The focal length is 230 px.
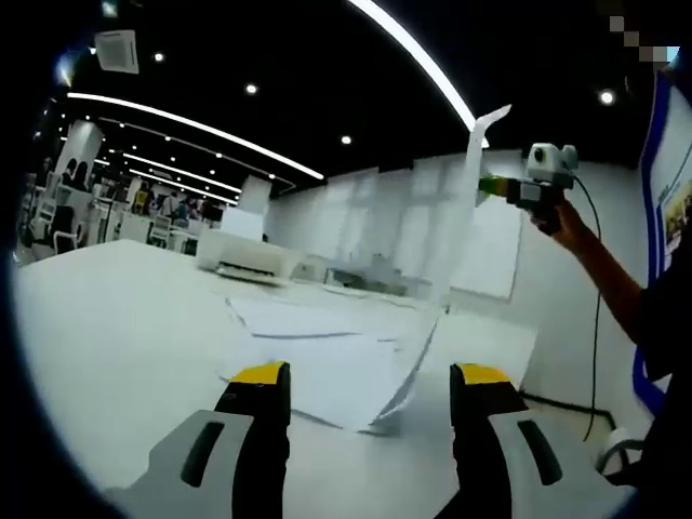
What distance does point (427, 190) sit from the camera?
299.2cm

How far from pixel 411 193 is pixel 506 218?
147.4cm

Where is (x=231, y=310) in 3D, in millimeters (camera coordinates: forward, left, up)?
(380, 258, -98)

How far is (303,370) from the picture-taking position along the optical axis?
25.5 centimetres

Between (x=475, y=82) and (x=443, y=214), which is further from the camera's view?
(x=443, y=214)

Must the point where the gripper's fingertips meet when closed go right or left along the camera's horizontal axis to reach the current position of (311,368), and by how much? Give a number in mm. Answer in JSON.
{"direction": "left", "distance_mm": 67}

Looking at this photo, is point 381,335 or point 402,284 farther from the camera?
point 402,284

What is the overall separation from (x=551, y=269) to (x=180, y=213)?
7817 mm

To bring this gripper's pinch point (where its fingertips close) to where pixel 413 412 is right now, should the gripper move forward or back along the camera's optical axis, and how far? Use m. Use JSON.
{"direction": "forward", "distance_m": 0.084}

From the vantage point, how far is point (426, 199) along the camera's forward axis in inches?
117.11

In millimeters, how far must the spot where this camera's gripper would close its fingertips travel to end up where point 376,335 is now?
405

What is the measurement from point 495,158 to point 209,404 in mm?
3171

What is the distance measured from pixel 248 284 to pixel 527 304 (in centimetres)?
232.2

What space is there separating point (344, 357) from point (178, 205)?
23.032 ft

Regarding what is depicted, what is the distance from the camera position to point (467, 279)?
7.655 ft

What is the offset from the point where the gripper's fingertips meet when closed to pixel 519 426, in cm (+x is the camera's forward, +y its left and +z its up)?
(-7.6, -5.5, -0.6)

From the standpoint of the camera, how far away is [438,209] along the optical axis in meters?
2.81

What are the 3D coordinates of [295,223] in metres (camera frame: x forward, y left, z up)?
(5.492, 1.745, 0.934)

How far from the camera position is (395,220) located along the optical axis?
328.5cm

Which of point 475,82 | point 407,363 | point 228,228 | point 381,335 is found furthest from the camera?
point 475,82

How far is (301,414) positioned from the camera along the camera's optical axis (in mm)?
165

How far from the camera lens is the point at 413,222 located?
303.7 centimetres

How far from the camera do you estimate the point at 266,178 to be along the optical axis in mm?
5488

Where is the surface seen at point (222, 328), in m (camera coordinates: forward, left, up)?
(0.288, 0.219, -0.104)

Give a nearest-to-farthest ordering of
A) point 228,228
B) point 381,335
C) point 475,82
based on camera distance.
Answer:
point 381,335 < point 228,228 < point 475,82

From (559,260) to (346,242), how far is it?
3.22 m

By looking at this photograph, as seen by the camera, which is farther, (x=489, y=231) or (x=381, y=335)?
(x=489, y=231)
